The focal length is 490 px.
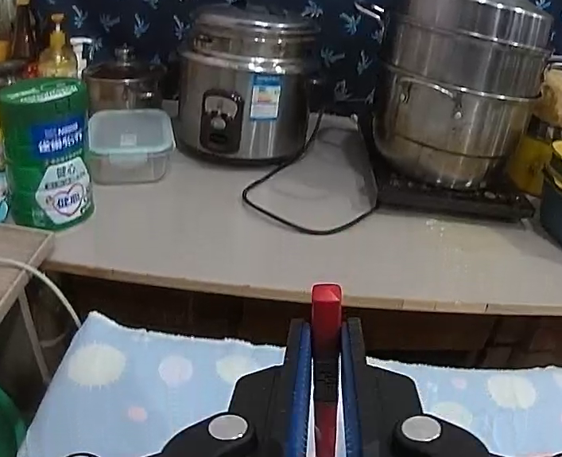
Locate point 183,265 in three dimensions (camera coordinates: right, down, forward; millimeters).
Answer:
(-120, 45, 591)

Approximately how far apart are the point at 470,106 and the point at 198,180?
0.44 m

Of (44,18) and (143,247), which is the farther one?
(44,18)

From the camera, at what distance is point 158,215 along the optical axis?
682 millimetres

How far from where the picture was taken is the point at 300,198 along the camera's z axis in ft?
2.52

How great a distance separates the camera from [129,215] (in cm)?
67.4

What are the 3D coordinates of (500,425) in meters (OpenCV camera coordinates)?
(0.218, 0.204, 0.434)

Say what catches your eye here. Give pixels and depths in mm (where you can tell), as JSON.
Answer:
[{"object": "counter", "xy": [197, 246], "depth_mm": 630}, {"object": "green tin", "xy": [46, 150], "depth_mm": 552}, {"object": "light blue spotted cloth", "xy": [165, 389], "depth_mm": 440}, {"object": "red utensil handle", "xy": [326, 318]}, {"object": "steel steamer pot", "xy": [459, 87], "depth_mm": 643}, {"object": "rice cooker", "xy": [245, 87], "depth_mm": 752}]

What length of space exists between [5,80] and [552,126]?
1.03m

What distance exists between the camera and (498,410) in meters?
0.45

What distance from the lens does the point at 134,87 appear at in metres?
0.91

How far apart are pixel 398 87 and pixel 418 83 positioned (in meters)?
0.04

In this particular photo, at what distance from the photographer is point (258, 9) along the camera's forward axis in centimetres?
77.9

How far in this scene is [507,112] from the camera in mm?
666

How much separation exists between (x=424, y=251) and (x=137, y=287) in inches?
15.64

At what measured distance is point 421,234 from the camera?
714mm

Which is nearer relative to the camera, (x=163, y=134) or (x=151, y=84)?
(x=163, y=134)
